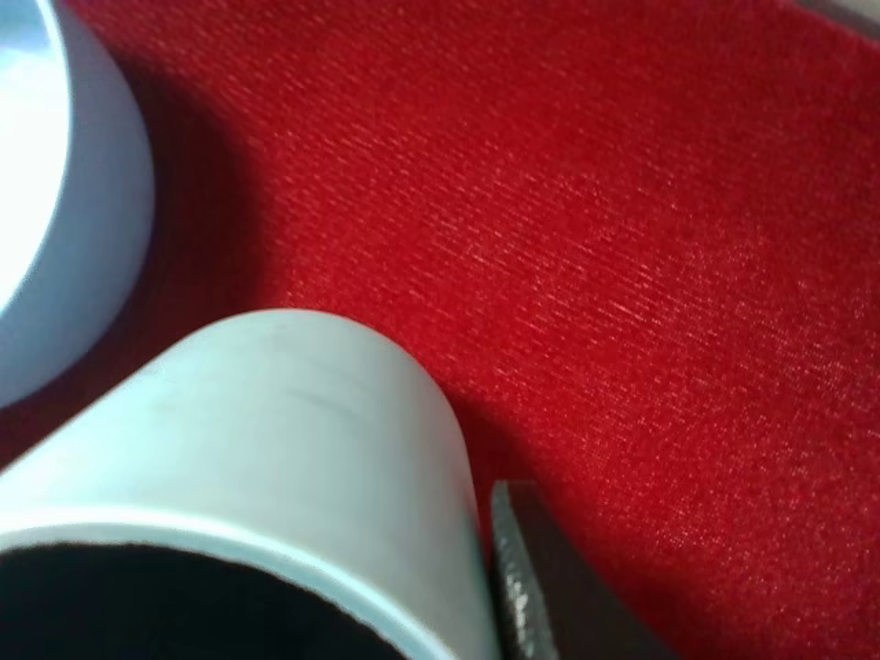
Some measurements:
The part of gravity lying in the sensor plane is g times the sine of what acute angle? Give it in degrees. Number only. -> 7
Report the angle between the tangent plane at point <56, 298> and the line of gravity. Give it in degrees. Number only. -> 3
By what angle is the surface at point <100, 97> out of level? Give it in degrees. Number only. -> 88
